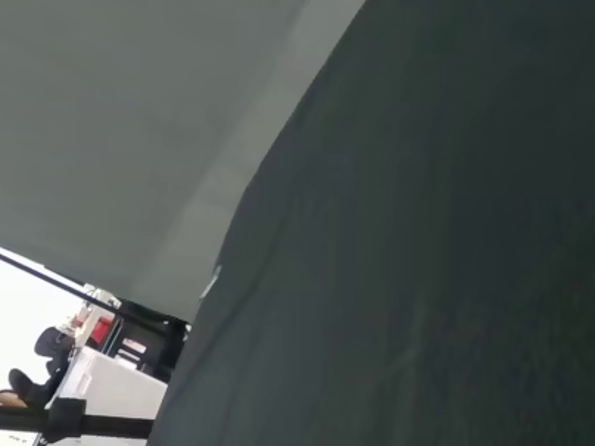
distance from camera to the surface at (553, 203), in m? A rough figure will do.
0.26m.
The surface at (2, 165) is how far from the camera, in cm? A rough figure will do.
194cm.
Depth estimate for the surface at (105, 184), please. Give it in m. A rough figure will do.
1.99m.
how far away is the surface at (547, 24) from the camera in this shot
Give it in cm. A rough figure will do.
35cm.
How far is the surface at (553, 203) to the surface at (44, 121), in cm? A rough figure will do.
174cm.
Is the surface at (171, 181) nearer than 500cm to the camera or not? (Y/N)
Y.
